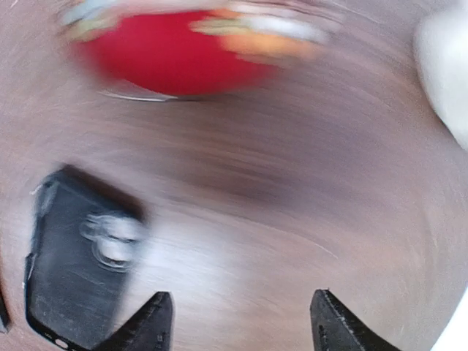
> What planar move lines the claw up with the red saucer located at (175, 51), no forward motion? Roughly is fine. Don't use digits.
left three centimetres and up ten centimetres
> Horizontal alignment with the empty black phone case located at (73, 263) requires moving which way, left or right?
left
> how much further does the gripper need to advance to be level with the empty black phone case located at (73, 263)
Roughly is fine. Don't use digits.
four centimetres
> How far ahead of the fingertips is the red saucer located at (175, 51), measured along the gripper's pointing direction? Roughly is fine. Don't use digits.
seven centimetres
